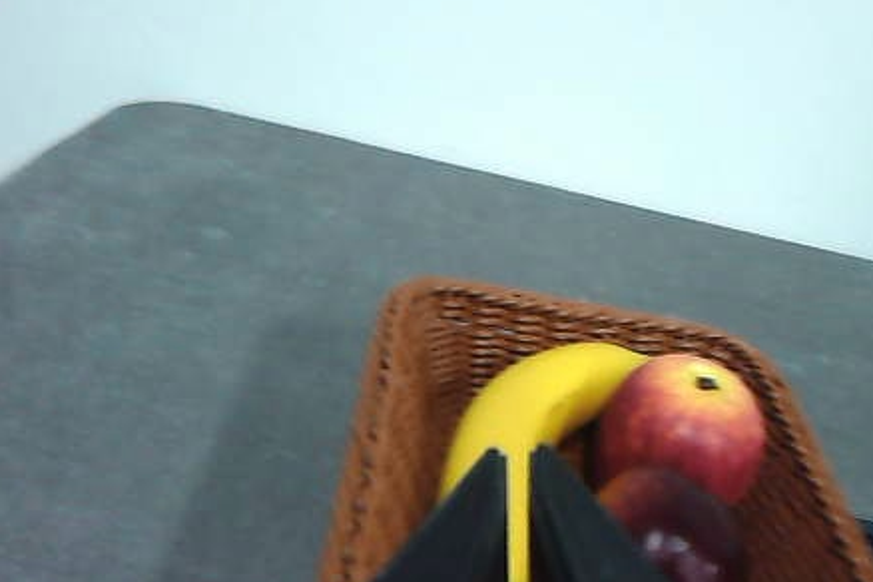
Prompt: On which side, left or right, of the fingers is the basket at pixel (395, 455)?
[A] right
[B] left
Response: [B] left

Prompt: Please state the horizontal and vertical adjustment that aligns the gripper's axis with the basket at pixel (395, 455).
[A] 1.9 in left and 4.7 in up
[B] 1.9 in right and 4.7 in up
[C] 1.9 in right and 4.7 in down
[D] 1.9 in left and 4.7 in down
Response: [D] 1.9 in left and 4.7 in down

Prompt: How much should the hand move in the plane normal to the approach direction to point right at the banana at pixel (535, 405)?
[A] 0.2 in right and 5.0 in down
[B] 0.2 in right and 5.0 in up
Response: [A] 0.2 in right and 5.0 in down

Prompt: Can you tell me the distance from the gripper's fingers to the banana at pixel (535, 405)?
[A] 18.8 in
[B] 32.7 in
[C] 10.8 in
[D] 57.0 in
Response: [C] 10.8 in

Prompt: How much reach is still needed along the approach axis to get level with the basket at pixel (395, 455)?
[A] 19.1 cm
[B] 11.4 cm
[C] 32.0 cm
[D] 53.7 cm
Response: [A] 19.1 cm

